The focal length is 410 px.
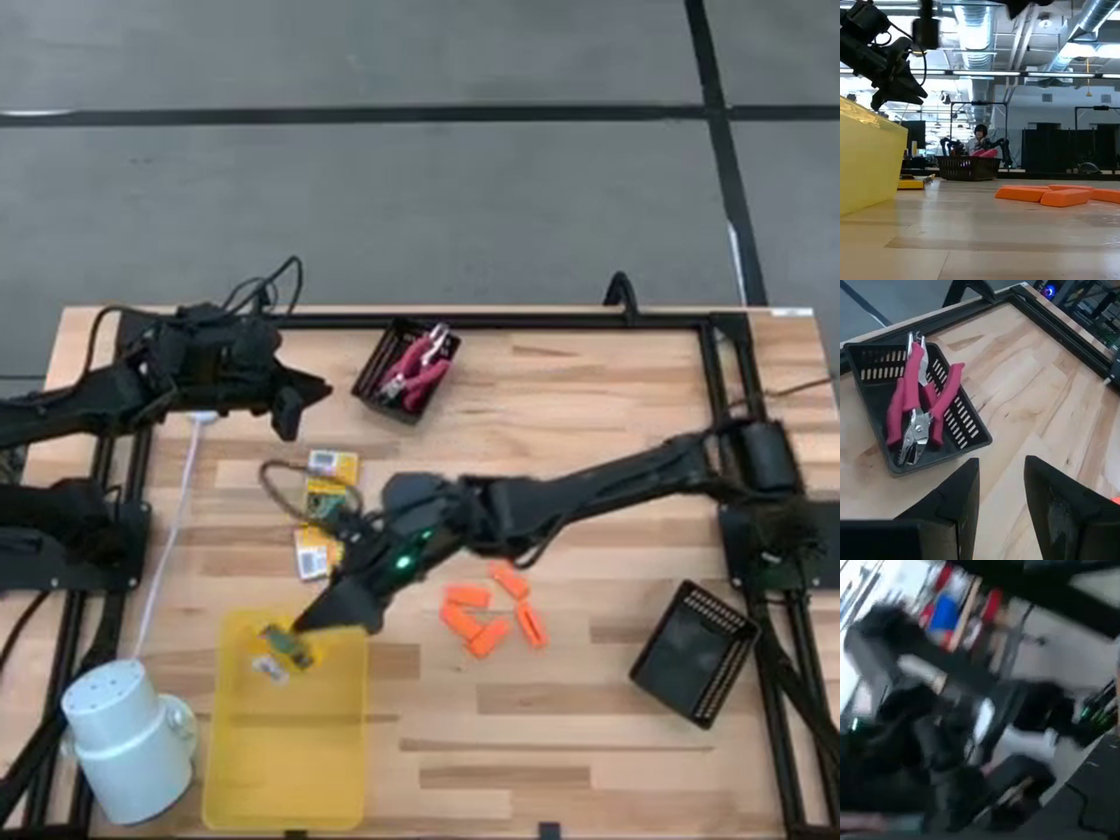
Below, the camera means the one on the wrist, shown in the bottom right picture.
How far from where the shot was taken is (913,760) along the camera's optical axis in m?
0.504

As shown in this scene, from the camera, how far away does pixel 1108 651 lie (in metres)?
2.685

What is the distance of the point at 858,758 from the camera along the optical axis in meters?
0.491

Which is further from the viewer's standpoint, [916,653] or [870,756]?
[916,653]

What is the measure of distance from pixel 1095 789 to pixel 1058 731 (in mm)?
588

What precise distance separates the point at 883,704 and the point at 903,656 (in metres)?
0.148

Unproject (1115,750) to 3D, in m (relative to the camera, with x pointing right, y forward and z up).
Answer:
(0.030, 0.087, -0.012)

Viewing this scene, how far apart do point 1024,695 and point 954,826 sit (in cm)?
23.7

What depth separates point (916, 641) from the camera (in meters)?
0.658

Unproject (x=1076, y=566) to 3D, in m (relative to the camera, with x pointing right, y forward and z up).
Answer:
(0.093, 0.379, 0.130)

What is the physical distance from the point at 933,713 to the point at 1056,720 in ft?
0.682

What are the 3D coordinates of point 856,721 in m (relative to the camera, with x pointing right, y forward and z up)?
(-0.132, 0.501, -0.023)

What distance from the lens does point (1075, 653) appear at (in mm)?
3300

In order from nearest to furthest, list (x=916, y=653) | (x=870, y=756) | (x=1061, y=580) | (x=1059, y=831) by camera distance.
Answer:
1. (x=1059, y=831)
2. (x=1061, y=580)
3. (x=870, y=756)
4. (x=916, y=653)

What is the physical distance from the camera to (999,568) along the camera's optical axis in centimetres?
40.7

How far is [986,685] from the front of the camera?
636 mm

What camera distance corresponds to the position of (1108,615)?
42.7 centimetres

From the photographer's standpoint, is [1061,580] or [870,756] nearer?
[1061,580]

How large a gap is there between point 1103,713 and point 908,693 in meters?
0.292

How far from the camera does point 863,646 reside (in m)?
0.607

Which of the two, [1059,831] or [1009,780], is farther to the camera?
[1009,780]

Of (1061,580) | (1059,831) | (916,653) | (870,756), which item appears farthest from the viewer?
(916,653)

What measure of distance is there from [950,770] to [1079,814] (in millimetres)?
401
